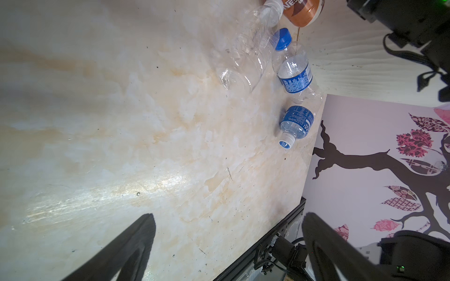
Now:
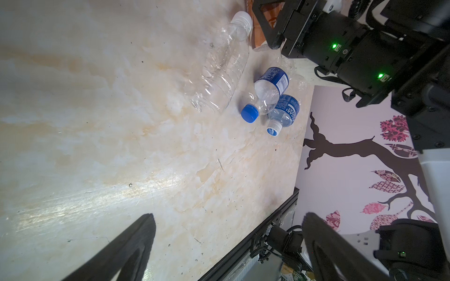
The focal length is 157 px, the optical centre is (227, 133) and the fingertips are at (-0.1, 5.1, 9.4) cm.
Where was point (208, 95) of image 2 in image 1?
[221, 102]
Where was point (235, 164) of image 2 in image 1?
[244, 172]
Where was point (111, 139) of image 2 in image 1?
[121, 146]
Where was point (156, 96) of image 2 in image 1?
[169, 103]
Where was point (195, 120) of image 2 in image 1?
[207, 128]
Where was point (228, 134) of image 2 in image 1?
[239, 142]
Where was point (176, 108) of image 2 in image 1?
[188, 115]
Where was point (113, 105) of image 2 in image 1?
[125, 111]
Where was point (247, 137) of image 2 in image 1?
[257, 146]
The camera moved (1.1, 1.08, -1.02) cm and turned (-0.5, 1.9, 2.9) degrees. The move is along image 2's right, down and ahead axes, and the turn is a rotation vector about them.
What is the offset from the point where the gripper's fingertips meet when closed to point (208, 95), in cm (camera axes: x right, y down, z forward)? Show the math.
In image 1: (221, 102)
Lens distortion: small
Corrected for the turn = (221, 102) rotated by (0.5, -1.9, -2.9) degrees = (214, 101)
Parallax in x = 214 - 208 = 6 px, too small to triangulate
Depth ~ 24.7 cm
Right of the camera ~ -3.0 cm
Down from the camera ~ -5.6 cm
Offset = (right, down, depth) - fingertips = (-3.0, -5.6, 24.7) - (-0.1, 5.1, 9.4) = (-2.9, -10.7, 15.3) cm
If I closed now, would that point be between the fingertips? no
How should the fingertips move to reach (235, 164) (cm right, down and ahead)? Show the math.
In image 1: (244, 172)
Lens distortion: small
Corrected for the turn = (244, 172) rotated by (0.5, -1.9, -2.9) degrees = (241, 170)
Parallax in x = 241 - 235 = 6 px, too small to triangulate
Depth ~ 33.8 cm
Right of the camera ~ 1.8 cm
Down from the camera ~ 6.1 cm
Offset = (right, down, depth) - fingertips = (1.8, 6.1, 33.8) - (-0.1, 5.1, 9.4) = (1.9, 1.0, 24.4) cm
If I closed now, would that point be between the fingertips? no
